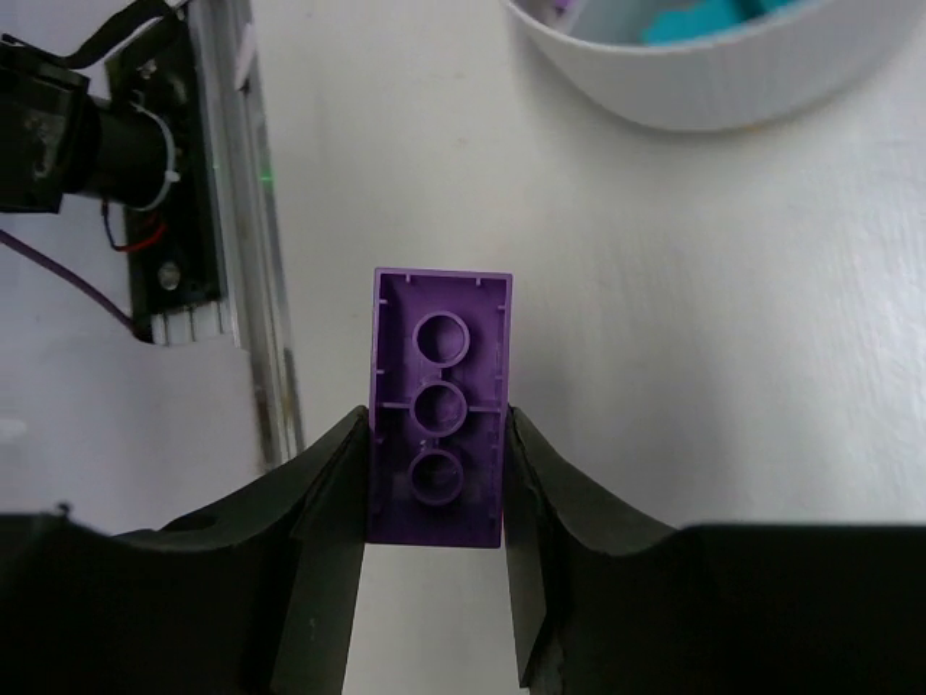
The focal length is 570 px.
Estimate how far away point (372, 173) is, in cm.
31.8
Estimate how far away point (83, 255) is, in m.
0.460
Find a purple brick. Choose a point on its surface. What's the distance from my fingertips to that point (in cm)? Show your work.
Where the fingertips would meet: pixel (439, 419), depth ≈ 14.9 cm
Purple brick: pixel (442, 322), depth ≈ 14.0 cm
Ahead = object depth - fingertip depth = 14.0 - 14.9 = -0.9 cm
Right of the fingertips ≈ 0.1 cm
Down from the fingertips ≈ -2.5 cm
Total distance = sqrt(ahead^2 + right^2 + down^2) = sqrt((-0.9)^2 + 0.1^2 + (-2.5)^2) = 2.7 cm
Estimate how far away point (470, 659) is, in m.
0.292
